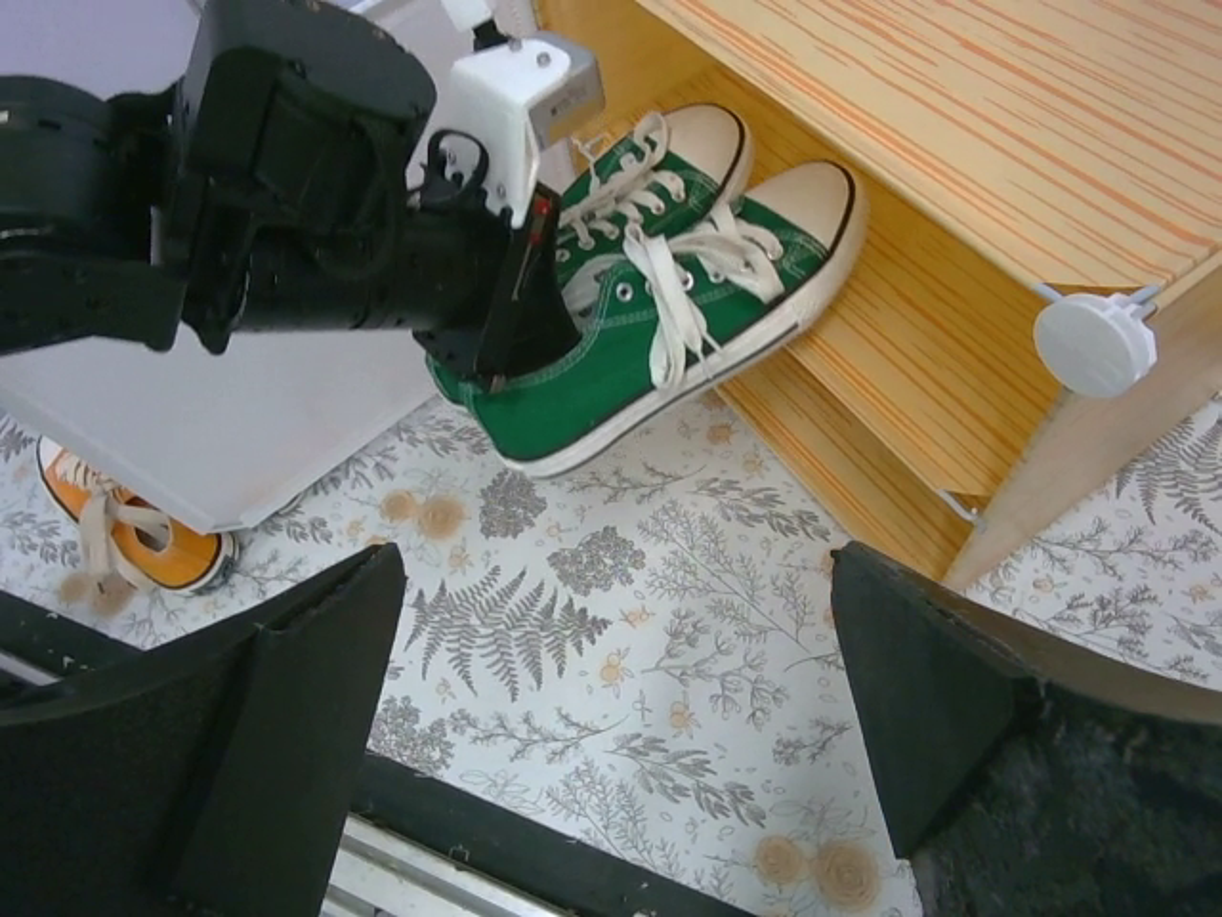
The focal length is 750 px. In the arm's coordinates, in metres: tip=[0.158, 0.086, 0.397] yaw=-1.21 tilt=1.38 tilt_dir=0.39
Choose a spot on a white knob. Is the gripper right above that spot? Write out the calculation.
White knob: at (1096, 344)
Spot straight below the gripper: (713, 780)
Error right in the image: about 0.141 m
Error up in the image: about 0.089 m
Image right, in the arm's axes = (cos(yaw), sin(yaw)) = (cos(-1.21), sin(-1.21)) = (0.353, -0.936)
Image up, in the arm's axes = (-sin(yaw), cos(yaw)) = (0.936, 0.353)
Move = error right * image right + error up * image up = 0.141 * (0.353, -0.936) + 0.089 * (0.936, 0.353) = (0.133, -0.101) m
New position = tip + move = (0.158, 0.086) + (0.133, -0.101) = (0.291, -0.015) m
Length of the move = sqrt(0.133^2 + (-0.101)^2) = 0.167 m
Lined up (within 0.02 m)? 0.167 >= 0.02, so no
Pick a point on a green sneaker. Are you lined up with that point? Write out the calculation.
Green sneaker: at (697, 304)
Spot straight below the gripper: (713, 780)
Error right in the image: about 0.015 m (measured in the arm's xy plane; from this camera angle, the point appears left of the landing spot)
Error up in the image: about 0.212 m
Image right, in the arm's axes = (cos(yaw), sin(yaw)) = (cos(-1.21), sin(-1.21)) = (0.353, -0.936)
Image up, in the arm's axes = (-sin(yaw), cos(yaw)) = (0.936, 0.353)
Move = error right * image right + error up * image up = 0.015 * (0.353, -0.936) + 0.212 * (0.936, 0.353) = (0.204, 0.061) m
New position = tip + move = (0.158, 0.086) + (0.204, 0.061) = (0.362, 0.147) m
Length of the move = sqrt(0.204^2 + 0.061^2) = 0.213 m
Lined up (within 0.02 m)? 0.213 >= 0.02, so no
